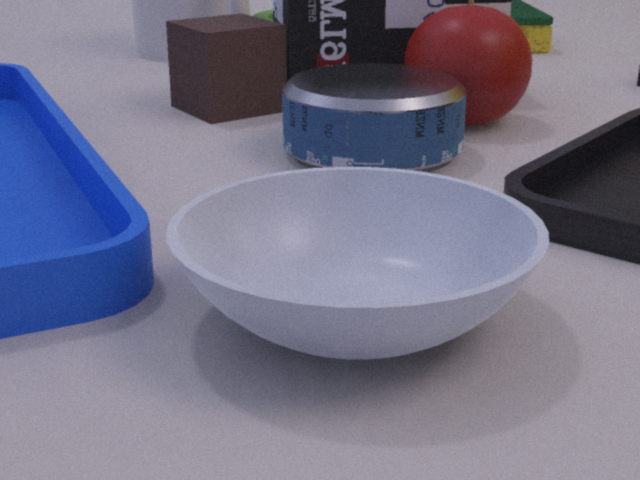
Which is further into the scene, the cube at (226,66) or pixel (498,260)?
the cube at (226,66)
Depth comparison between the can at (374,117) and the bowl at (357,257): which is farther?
the can
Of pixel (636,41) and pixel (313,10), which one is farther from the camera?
pixel (636,41)
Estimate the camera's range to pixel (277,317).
231 mm
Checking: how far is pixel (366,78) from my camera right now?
434 mm
